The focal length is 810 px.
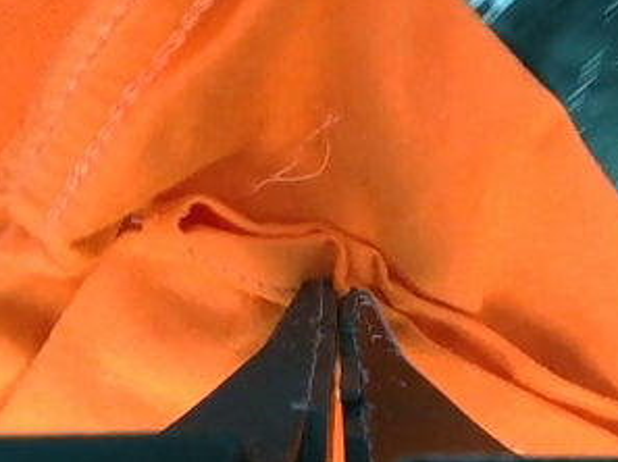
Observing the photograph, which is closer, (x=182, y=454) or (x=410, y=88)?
(x=182, y=454)

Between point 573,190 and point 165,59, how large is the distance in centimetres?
7.2

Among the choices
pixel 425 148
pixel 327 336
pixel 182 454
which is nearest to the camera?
pixel 182 454

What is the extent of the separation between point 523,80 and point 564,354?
53 millimetres

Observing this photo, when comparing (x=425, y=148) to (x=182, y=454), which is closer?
(x=182, y=454)

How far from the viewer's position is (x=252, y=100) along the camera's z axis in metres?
0.13

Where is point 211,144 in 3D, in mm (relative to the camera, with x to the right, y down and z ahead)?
(-16, -14, 131)

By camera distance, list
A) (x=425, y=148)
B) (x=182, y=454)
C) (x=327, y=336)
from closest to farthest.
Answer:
1. (x=182, y=454)
2. (x=327, y=336)
3. (x=425, y=148)

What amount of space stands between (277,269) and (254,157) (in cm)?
1.9

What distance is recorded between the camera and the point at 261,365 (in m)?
0.10

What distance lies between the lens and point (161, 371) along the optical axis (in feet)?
0.45

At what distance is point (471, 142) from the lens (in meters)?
0.14

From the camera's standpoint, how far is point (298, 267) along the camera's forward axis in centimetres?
13.8

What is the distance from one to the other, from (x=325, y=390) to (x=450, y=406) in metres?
0.01

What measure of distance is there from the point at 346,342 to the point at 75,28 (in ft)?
0.21

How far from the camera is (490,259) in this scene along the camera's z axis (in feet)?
0.47

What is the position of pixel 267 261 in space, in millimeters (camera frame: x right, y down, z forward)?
(-7, 5, 137)

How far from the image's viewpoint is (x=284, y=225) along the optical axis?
0.460 ft

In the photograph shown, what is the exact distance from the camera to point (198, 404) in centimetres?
8.9

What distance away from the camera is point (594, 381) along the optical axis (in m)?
0.15

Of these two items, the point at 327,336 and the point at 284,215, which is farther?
the point at 284,215

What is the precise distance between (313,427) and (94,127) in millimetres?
67

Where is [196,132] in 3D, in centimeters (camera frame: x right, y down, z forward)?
(-1.8, -1.6, 12.9)
